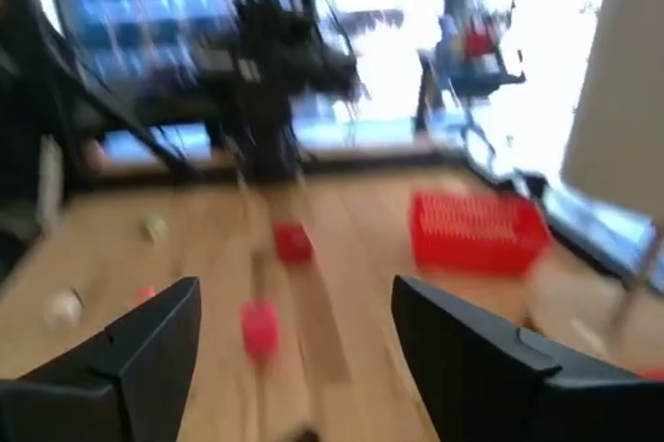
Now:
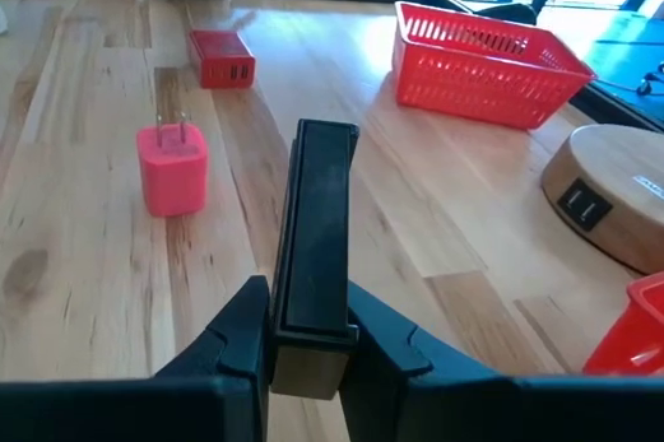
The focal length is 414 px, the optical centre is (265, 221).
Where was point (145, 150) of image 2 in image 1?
[244, 322]
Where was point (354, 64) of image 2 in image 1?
[389, 231]
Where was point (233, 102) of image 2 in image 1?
[300, 274]
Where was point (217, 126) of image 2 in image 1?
[288, 293]
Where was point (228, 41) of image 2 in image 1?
[296, 234]
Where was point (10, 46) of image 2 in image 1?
[167, 243]
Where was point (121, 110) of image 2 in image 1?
[231, 285]
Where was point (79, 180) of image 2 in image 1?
[209, 334]
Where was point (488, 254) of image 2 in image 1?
hidden
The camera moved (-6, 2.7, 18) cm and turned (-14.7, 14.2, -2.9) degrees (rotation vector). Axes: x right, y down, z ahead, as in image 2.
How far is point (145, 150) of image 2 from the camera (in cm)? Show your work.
Same point in image 1: (244, 322)
Lens distortion: small
Without the rotation = (244, 322) rotated by (14.7, -14.2, 2.9) degrees = (137, 212)
Parallax in y = 212 - 150 = 62 px
Pixels from centre = 212 - 221 = -9 px
Depth = (focal length · move down - pixels from centre · move ahead) / parallax = (414 · 2.7 - (-9) · 18) / 62 = (1117.8 - (-162)) / 62 = 1279.8 / 62 = 20.6 cm
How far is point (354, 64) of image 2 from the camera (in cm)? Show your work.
Same point in image 1: (389, 231)
Lens distortion: small
Without the rotation = (389, 231) rotated by (14.7, -14.2, 2.9) degrees = (286, 128)
Parallax in x = 286 - 354 = -68 px
Pixels from centre = 286 - 265 = 21 px
Depth = (focal length · move right - pixels from centre · move ahead) / parallax = (414 · (-6) - 21 · 18) / (-68) = (-2484 - 378) / (-68) = -2862 / (-68) = 42.1 cm
